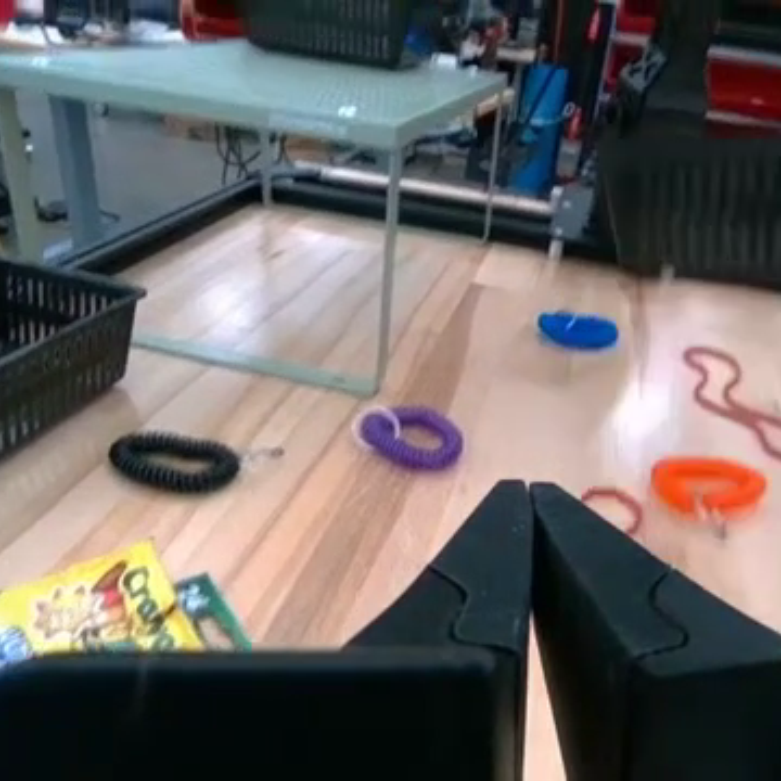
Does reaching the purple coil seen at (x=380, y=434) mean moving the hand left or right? left
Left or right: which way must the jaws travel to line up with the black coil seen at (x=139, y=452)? left
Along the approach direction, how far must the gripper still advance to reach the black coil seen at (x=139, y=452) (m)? 0.209
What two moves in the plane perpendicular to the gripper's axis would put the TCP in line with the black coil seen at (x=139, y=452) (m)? left by 0.167, then down by 0.084
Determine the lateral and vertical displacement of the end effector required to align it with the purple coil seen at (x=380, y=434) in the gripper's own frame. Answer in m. left by 0.056, then down by 0.090
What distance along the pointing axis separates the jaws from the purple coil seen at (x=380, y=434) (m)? 0.245
